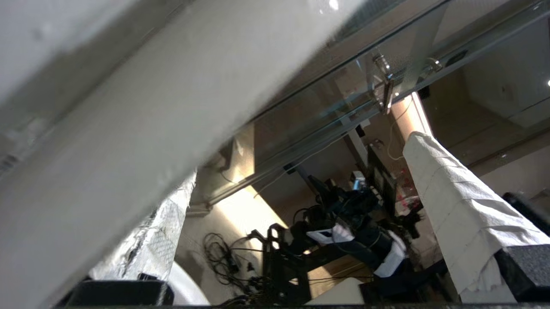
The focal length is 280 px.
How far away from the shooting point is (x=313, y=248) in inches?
31.26

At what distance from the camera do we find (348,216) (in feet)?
2.400

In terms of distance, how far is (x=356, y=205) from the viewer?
72.6 centimetres

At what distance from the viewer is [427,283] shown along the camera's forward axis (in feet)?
1.544

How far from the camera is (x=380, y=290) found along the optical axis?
492mm

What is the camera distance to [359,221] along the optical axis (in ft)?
2.383
